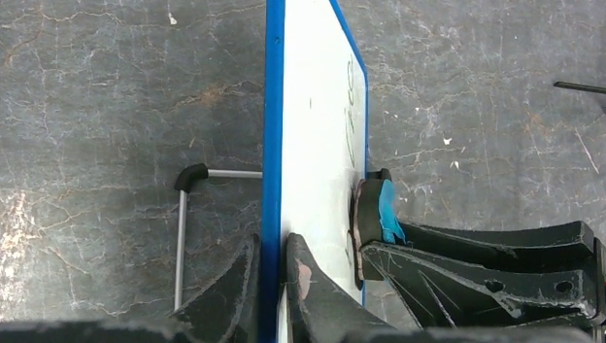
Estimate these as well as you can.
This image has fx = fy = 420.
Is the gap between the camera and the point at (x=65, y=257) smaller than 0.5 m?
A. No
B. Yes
B
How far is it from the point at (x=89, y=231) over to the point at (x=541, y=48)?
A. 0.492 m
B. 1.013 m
A
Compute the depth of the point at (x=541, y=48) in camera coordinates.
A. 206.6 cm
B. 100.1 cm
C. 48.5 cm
C
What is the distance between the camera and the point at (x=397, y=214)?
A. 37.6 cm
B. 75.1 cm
A
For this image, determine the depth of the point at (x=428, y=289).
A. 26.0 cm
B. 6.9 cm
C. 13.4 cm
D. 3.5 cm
A
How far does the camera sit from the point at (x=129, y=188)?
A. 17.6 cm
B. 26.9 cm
B
